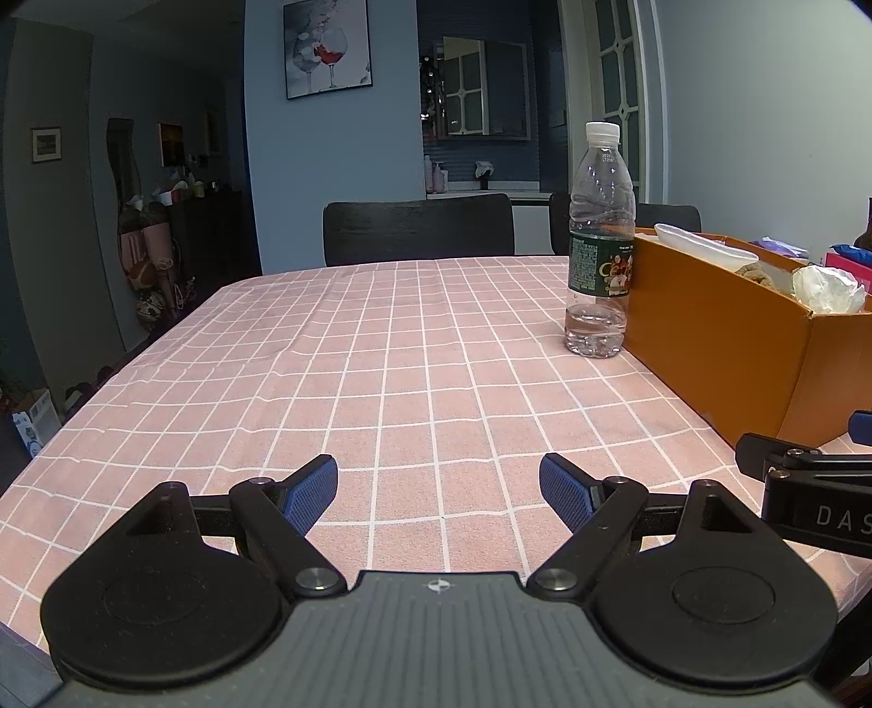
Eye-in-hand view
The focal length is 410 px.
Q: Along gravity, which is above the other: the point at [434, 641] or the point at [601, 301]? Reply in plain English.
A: It's the point at [434, 641].
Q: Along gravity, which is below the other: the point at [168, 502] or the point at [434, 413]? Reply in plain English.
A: It's the point at [434, 413].
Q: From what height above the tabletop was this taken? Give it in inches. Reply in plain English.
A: The camera is at 6.5 inches.
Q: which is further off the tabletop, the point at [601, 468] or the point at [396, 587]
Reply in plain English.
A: It's the point at [396, 587].
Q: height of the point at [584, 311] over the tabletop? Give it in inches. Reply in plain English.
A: It's 1.7 inches up.
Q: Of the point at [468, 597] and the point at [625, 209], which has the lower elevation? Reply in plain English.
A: It's the point at [468, 597].
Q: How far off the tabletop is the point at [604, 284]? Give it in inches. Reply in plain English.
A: Its height is 2.9 inches.
